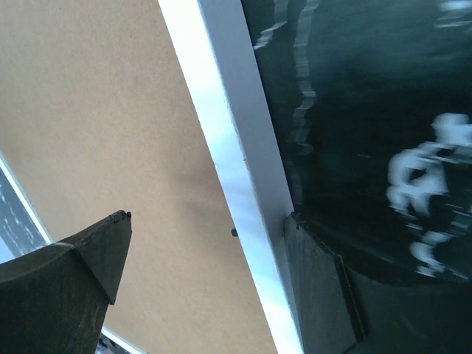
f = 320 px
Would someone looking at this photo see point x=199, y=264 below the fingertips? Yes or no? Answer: Yes.
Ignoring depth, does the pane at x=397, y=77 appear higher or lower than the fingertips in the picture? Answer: The pane at x=397, y=77 is higher in the picture.
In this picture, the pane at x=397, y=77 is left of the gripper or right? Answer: That's right.
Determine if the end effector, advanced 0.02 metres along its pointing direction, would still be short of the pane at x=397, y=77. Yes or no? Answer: No.
